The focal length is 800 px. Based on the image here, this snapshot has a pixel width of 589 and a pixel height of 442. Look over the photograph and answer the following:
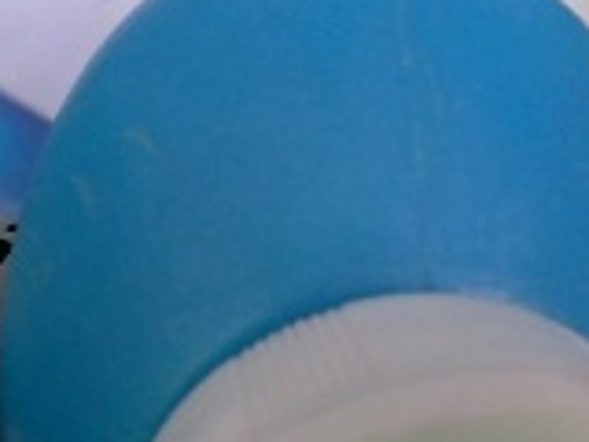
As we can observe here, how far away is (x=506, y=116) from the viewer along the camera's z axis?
88mm

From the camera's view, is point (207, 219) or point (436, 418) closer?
point (436, 418)

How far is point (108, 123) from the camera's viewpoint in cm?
8.8

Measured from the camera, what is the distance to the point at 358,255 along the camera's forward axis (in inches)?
3.06

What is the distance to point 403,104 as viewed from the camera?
3.33 inches

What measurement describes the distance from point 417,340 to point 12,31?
1.114 feet

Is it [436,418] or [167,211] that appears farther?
[167,211]

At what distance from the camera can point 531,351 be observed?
68 mm

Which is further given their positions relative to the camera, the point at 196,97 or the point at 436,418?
the point at 196,97

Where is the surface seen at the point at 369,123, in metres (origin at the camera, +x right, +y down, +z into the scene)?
(0.007, -0.010, 0.083)

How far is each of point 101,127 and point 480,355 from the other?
48 millimetres

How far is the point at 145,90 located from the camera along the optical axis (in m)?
0.09

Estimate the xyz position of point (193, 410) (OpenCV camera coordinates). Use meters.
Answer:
(-0.009, 0.018, 0.073)

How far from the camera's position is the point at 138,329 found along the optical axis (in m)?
0.08

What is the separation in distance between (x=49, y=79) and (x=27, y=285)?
0.30 metres

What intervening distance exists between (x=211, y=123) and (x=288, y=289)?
0.02 metres

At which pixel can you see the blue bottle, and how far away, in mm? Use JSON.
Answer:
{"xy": [344, 230], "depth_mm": 79}

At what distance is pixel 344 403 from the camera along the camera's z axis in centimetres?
6.3
